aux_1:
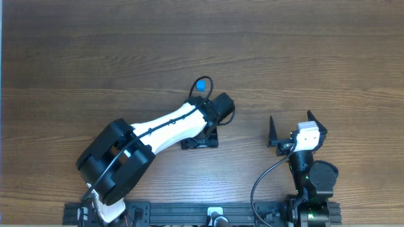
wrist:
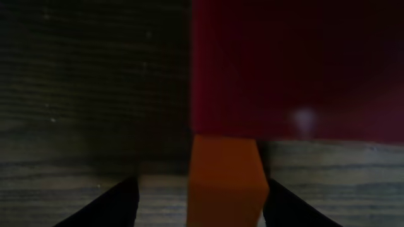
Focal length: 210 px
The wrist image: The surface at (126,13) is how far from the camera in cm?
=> 6.5
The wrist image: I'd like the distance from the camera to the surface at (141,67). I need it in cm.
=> 7.3
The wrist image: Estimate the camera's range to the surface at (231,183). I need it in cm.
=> 6.4
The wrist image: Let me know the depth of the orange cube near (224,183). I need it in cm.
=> 6.4
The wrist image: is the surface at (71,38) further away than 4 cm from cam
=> Yes
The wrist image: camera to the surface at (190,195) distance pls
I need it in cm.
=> 6.5
